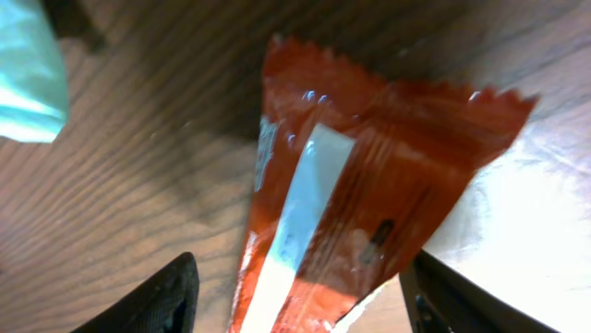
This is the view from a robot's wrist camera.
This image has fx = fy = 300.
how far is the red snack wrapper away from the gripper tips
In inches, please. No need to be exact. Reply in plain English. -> Around 2 in, I'd say.
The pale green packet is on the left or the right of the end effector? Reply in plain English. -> Looks like left.
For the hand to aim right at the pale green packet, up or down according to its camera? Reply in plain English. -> It has to go up to point at the pale green packet.
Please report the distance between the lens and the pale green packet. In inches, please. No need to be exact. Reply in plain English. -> Roughly 3 in from the viewpoint.
